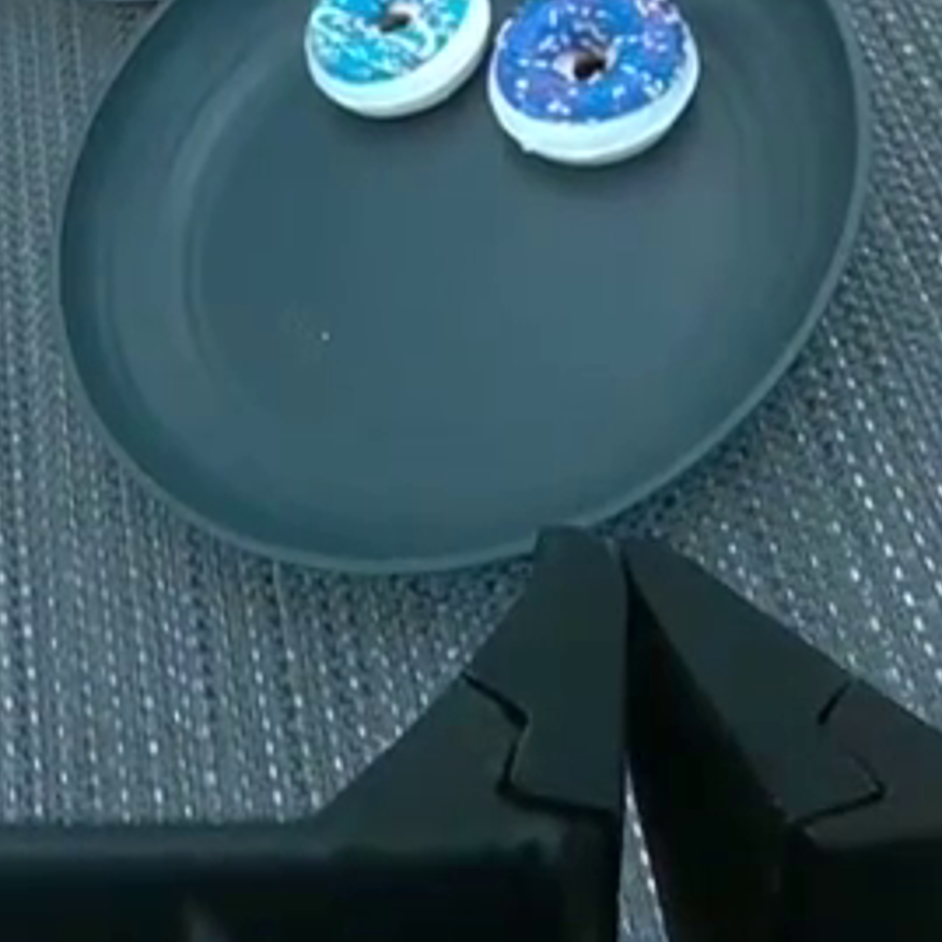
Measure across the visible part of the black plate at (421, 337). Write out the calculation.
Physical size ≈ 19.1 cm
Edges: (79, 371), (846, 36)
Apparent size = √((846 - 79)² + (371 - 36)²) = 837 px
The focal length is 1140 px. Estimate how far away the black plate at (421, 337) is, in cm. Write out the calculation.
Distance from the camera = focal length · physical size / apparent size = 1140 · 19.1 / 837 = 26.0 cm
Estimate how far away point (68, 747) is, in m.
0.259
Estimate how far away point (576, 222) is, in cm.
26.9
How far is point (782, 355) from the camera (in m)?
0.223
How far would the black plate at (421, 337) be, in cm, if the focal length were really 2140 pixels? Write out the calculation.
Distance from the camera = focal length · physical size / apparent size = 2140 · 19.1 / 837 = 48.8 cm
